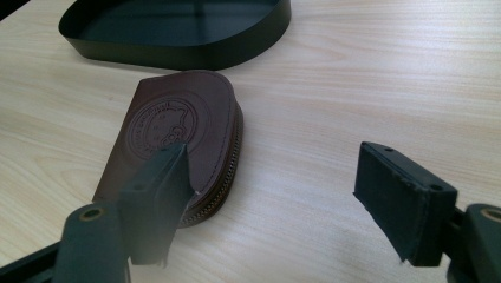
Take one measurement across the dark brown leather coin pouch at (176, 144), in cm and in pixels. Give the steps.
Physical span: about 8.5 cm
Opposite edges: (122, 126), (237, 164)
Span in the image = sqrt((237 - 122)^2 + (164 - 126)^2) = 121 px
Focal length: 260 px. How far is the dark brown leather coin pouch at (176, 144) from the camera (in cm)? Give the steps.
Distance from the camera = focal length * physical span / span in the image = 260 * 8.5 / 121 = 18.3 cm
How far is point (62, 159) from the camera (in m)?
0.219
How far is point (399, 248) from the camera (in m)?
0.076
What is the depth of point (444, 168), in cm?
14.5
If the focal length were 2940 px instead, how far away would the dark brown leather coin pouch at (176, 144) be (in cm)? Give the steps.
Distance from the camera = focal length * physical span / span in the image = 2940 * 8.5 / 121 = 206.5 cm
